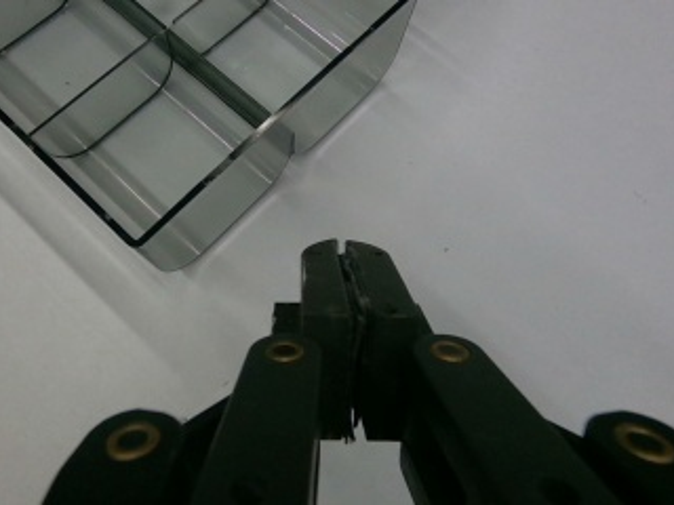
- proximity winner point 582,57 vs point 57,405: point 57,405
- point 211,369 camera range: 15 centimetres
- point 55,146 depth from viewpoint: 16 centimetres
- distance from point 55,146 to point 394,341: 16 centimetres
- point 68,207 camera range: 16 centimetres
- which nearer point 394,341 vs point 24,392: point 394,341
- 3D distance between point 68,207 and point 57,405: 7 centimetres
